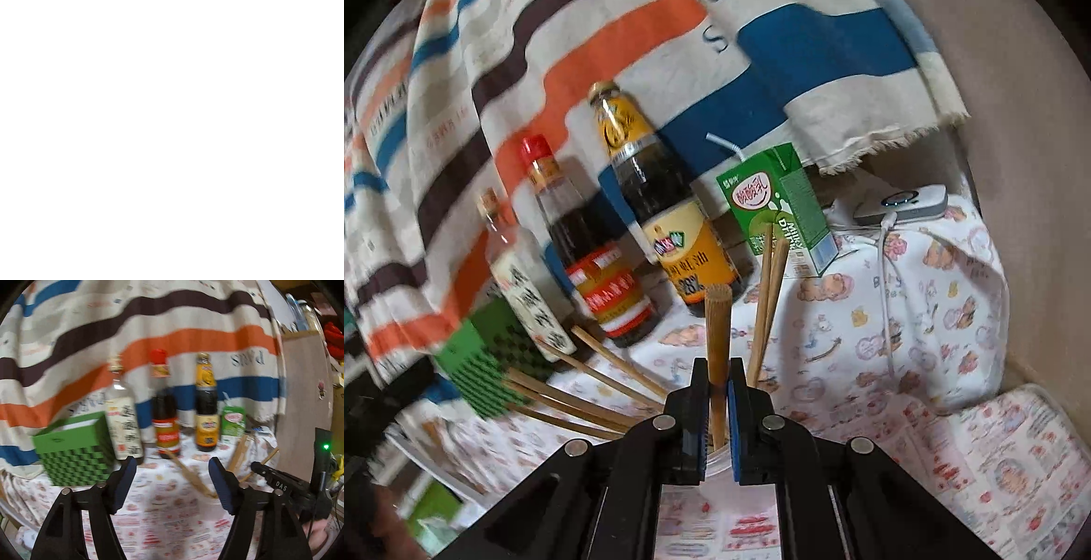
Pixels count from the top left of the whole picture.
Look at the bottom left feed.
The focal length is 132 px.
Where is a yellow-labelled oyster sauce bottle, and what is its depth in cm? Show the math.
Location: (205, 409)
Edge pixels: (194, 402), (217, 402)
Span in pixels = 217 − 194 = 23 px
Physical span ≈ 5.4 cm
Distance from the camera = focal length × physical span ÷ span in pixels = 132 × 5.4 ÷ 23 = 31.0 cm
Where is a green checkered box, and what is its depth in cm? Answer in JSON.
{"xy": [75, 450], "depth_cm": 20.1}
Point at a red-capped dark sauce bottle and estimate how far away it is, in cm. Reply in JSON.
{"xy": [165, 413], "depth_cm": 29.3}
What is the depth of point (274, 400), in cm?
32.3
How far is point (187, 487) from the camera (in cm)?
32.5
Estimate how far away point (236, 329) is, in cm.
27.6
